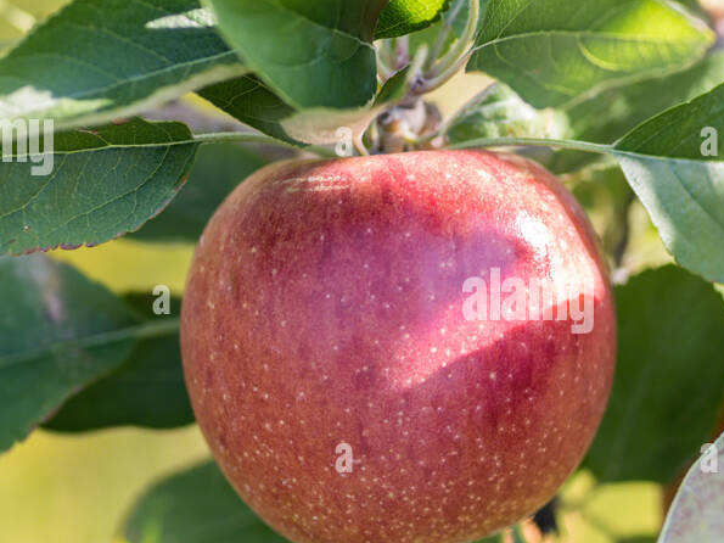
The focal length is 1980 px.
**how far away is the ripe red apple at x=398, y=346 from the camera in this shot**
34.5 centimeters

